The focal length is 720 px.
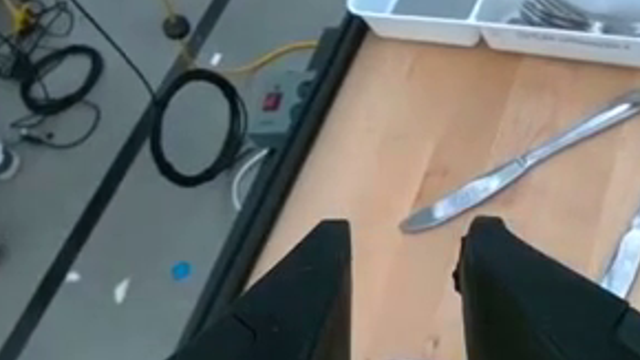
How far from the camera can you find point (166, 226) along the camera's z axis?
181.1 cm

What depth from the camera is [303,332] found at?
72 millimetres

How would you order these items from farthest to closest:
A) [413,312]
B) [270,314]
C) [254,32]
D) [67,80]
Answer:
[67,80]
[254,32]
[413,312]
[270,314]

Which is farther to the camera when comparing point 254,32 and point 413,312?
point 254,32

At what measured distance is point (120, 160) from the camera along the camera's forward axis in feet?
6.618

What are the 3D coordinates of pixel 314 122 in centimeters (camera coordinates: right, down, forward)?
(-0.5, -5.2, 64.4)

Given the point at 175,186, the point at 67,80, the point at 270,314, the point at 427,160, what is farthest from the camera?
the point at 67,80

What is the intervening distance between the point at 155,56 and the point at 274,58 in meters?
0.445

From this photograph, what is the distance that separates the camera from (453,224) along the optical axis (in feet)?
1.782

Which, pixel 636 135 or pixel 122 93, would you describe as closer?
pixel 636 135

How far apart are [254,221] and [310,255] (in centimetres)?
51.7

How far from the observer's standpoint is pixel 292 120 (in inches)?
25.66

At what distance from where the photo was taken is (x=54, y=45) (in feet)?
8.103

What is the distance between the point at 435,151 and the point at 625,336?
52.0 centimetres

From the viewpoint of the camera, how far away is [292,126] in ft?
2.118

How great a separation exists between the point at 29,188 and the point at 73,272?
392mm

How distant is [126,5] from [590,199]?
2185 millimetres

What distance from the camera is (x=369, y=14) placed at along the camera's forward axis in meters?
0.633

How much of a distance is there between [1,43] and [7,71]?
7.33 inches

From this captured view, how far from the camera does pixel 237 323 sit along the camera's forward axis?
7.4 centimetres

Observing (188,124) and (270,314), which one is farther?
(188,124)

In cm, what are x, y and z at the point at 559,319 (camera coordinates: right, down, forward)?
(2.5, 1.4, 7.3)

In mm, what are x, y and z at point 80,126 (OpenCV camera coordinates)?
(-718, -161, 2165)
